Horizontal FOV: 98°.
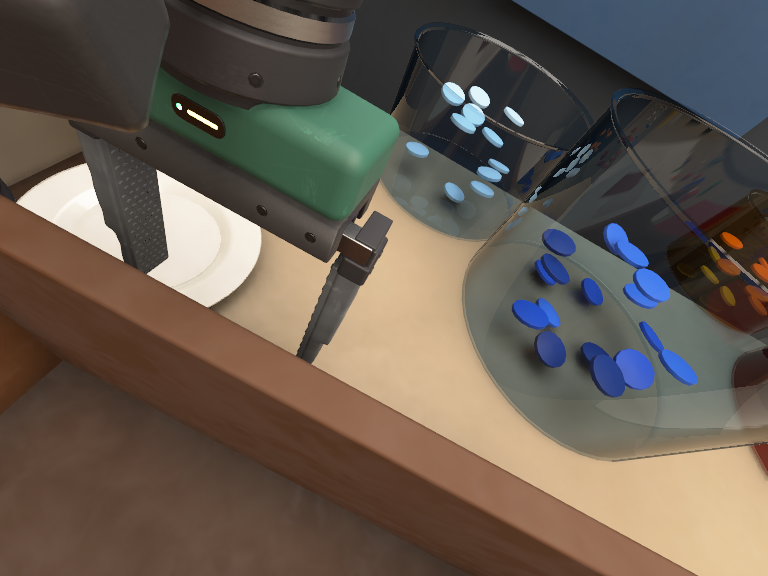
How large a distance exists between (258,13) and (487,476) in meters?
0.17

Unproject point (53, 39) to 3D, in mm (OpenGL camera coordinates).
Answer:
(-36, 27, -36)

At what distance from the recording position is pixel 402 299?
46.6 cm

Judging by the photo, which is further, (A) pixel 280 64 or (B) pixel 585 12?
(B) pixel 585 12

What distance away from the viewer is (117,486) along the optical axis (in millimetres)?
258

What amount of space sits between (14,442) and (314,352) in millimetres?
255

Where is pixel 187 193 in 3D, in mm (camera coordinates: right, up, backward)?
(-254, 122, -428)

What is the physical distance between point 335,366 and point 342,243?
271 millimetres

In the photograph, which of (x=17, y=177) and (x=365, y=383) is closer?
(x=365, y=383)

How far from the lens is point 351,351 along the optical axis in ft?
1.31

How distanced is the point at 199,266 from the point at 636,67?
989 mm

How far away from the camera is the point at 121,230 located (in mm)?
183

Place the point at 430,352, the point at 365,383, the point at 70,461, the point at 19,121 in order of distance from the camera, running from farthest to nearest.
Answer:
the point at 19,121, the point at 430,352, the point at 365,383, the point at 70,461

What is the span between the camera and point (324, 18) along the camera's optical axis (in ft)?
0.29

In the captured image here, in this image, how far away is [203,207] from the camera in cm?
42.9

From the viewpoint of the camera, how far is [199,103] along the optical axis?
0.10 meters

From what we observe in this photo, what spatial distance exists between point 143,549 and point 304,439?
211mm

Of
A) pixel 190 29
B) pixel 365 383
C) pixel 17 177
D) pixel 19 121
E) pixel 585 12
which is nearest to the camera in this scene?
pixel 190 29

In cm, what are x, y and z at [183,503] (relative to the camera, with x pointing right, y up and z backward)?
(-16.1, -17.3, -26.5)

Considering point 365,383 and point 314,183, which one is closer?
point 314,183

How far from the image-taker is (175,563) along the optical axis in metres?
0.25

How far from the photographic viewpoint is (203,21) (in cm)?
8.1

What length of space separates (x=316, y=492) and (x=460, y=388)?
0.696 feet
